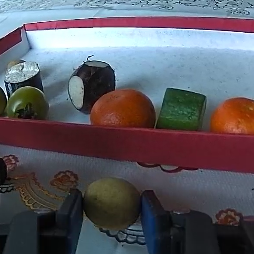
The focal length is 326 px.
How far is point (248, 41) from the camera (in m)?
0.314
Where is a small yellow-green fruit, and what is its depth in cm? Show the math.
Location: (111, 202)
Opposite edges: (112, 177), (112, 231)
Apparent size = 231 - 177 = 54 px
Physical size ≈ 2.4 cm
Distance = focal length * physical size / apparent size = 326 * 2.4 / 54 = 14.5 cm
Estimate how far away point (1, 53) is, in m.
0.366
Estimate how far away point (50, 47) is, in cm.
39.7
